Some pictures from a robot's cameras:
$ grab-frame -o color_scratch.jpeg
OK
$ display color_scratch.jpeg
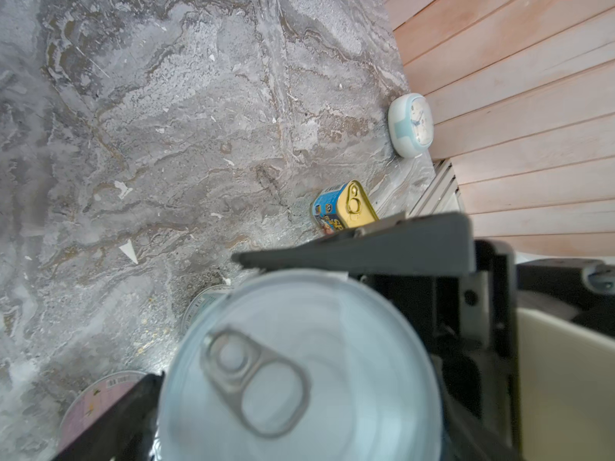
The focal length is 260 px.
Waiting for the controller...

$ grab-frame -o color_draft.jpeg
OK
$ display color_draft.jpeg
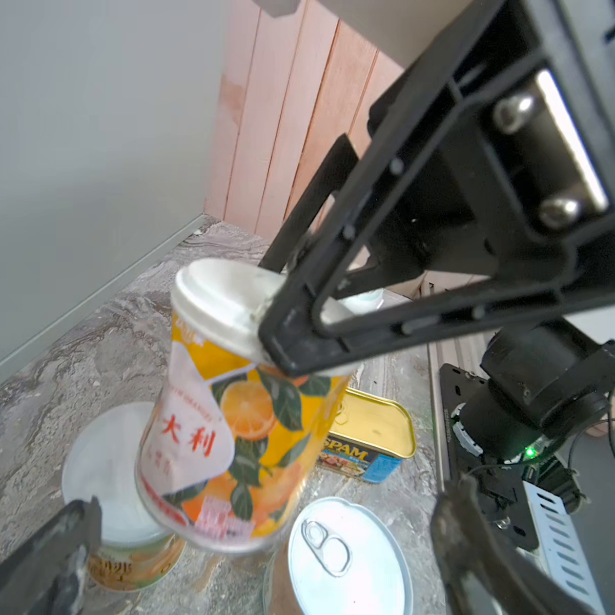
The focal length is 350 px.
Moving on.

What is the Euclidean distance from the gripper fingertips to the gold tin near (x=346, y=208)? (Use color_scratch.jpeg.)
Approximately 24.2 cm.

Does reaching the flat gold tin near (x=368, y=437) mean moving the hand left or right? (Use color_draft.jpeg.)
I'd say right.

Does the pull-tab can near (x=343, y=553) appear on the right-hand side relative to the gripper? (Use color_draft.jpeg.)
yes

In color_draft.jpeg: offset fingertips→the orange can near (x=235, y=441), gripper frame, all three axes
The fingertips need to go 0.6 cm left, 1.4 cm up and 1.1 cm forward.

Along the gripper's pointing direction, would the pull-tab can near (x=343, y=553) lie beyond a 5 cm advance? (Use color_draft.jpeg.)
yes

